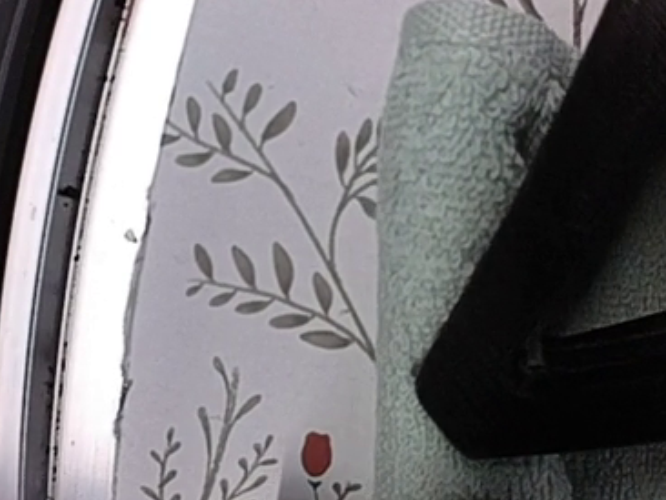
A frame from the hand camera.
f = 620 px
**Question:** Report the depth value at the spot at [524, 295]. [cm] Tell me briefly.
**Answer:** 6.8 centimetres or so.

**Question:** Camera distance of the spot at [93, 435]? [cm] Tell me briefly.
**Answer:** That's 11.0 centimetres.

**Question:** Does the camera see the spot at [100, 46] from a shorter distance than the spot at [463, 153]?
**Answer:** no

**Question:** Which has the larger depth value, the spot at [428, 42] or the spot at [33, 82]? Tell me briefly.
**Answer:** The spot at [33, 82] lies farther out.

